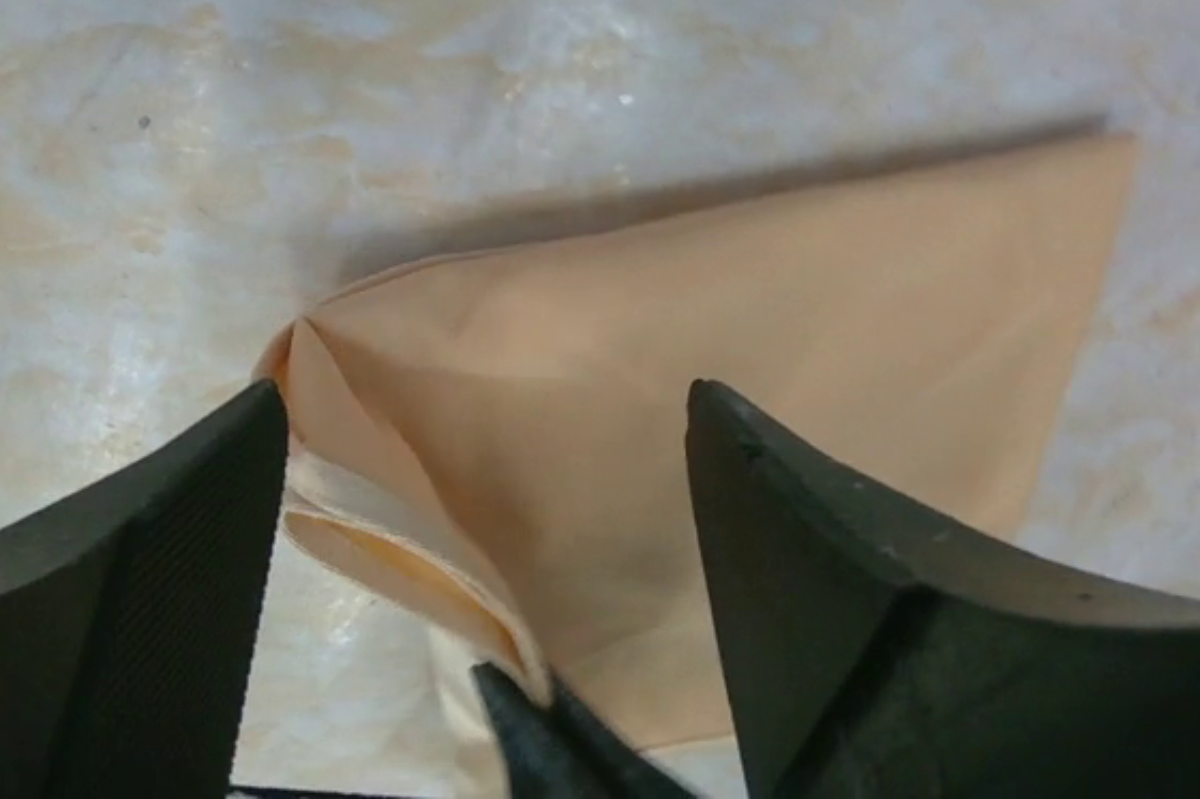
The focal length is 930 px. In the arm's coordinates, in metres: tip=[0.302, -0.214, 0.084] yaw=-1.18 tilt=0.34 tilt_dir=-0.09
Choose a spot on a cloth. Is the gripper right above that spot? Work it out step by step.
Cloth: at (877, 300)
Where the gripper would land: (436, 200)
Offset right in the image ≈ 0.111 m
Offset up in the image ≈ -0.033 m
Image right, in the arm's axes = (cos(yaw), sin(yaw)) = (cos(-1.18), sin(-1.18)) = (0.381, -0.925)
Image up, in the arm's axes = (-sin(yaw), cos(yaw)) = (0.925, 0.381)
Move = offset right × image right + offset up × image up = 0.111 × (0.381, -0.925) + (-0.033) × (0.925, 0.381) = (0.012, -0.115) m
Goal = tip + move = (0.302, -0.214) + (0.012, -0.115) = (0.314, -0.329) m
Distance to move = √(0.012² + (-0.115)²) = 0.116 m
Lined up (within 0.02 m)? 0.116 ≥ 0.02, so no
